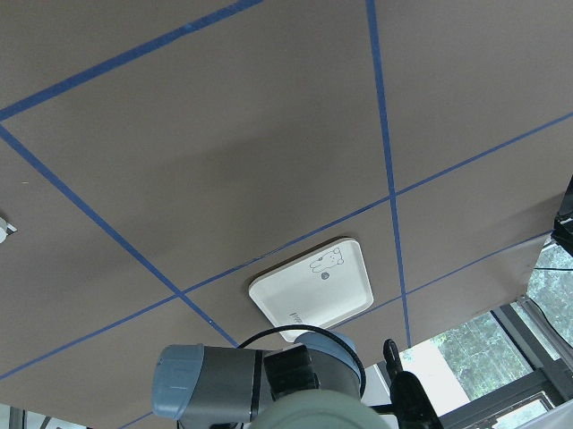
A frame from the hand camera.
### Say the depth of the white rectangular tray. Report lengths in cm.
roughly 85.3cm

